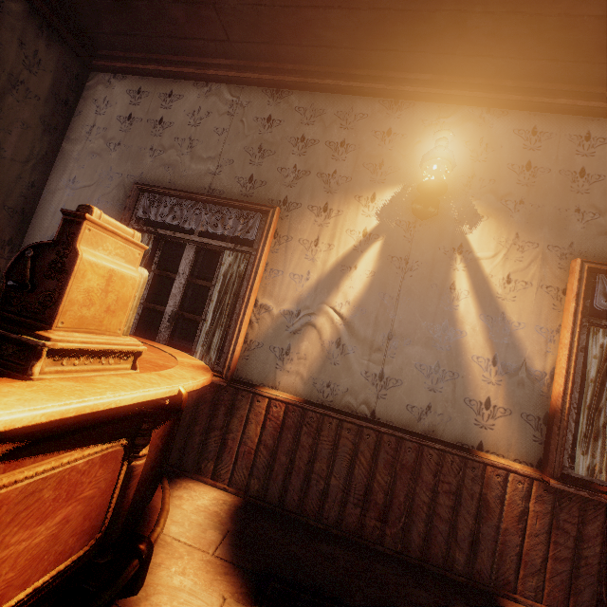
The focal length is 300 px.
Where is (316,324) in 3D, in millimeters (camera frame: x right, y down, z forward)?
(110, 184, 2619)

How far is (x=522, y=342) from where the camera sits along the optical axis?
92.1 inches

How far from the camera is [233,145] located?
3072 millimetres

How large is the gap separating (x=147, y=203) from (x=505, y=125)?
3.39 m

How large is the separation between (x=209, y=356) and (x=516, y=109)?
3455mm

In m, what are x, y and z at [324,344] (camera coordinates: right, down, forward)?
(0.18, 0.35, 2.58)

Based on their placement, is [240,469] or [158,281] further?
[158,281]

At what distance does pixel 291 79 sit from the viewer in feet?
9.81

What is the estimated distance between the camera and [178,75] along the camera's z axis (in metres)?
3.27

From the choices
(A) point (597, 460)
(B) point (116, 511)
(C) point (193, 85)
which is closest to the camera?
(B) point (116, 511)

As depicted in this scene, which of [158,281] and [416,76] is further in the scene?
[158,281]

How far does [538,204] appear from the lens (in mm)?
2500

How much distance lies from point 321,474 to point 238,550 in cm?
76

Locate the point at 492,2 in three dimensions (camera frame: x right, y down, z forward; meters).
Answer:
(1.33, -2.12, 2.14)

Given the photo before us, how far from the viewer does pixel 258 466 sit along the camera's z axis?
2.45m

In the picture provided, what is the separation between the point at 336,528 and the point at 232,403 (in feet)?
4.04

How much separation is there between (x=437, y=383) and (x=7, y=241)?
4384 millimetres

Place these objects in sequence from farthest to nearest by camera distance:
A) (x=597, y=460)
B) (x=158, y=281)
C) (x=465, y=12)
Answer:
(x=158, y=281) > (x=465, y=12) > (x=597, y=460)

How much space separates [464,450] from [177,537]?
2.02 meters

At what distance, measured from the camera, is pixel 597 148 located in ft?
8.21

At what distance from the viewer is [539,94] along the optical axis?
2602 millimetres

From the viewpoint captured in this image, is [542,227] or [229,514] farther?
[542,227]

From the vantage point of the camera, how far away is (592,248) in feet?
7.80
